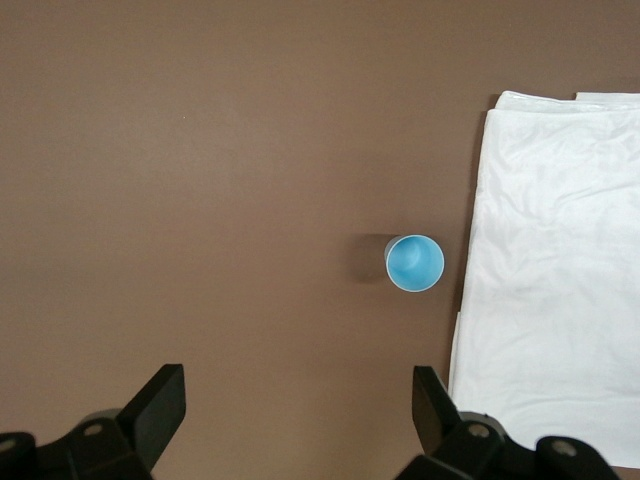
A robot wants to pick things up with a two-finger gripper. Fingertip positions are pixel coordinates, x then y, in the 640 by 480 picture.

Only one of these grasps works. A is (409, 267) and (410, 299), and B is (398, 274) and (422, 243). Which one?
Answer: A

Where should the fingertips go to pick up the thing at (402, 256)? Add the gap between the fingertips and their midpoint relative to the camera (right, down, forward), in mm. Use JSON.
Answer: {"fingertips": [[390, 282], [431, 235]], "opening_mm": 90, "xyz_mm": [127, 22, 563]}

